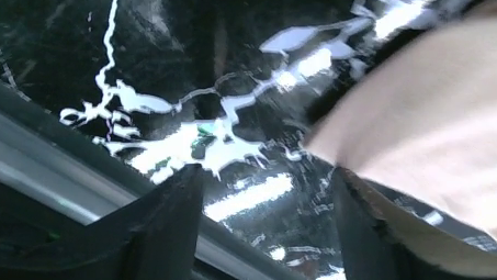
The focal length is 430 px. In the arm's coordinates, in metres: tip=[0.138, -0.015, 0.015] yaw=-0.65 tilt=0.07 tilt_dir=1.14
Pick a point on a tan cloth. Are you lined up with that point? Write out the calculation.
Tan cloth: pixel (492, 120)
Spot straight below the gripper: (268, 154)
Gap right in the picture ~ 0.071 m
Gap up in the picture ~ 0.025 m
Picture right, in the arm's axes = (cos(yaw), sin(yaw)) = (cos(-0.65), sin(-0.65)) = (0.796, -0.605)
Picture up, in the arm's axes = (-sin(yaw), cos(yaw)) = (0.605, 0.796)
Move = gap right * picture right + gap up * picture up = 0.071 * (0.796, -0.605) + 0.025 * (0.605, 0.796) = (0.072, -0.023) m
Goal = tip + move = (0.138, -0.015) + (0.072, -0.023) = (0.210, -0.038) m
Distance to move = sqrt(0.072**2 + (-0.023)**2) = 0.076 m
Lined up (within 0.02 m)? 0.076 >= 0.02, so no
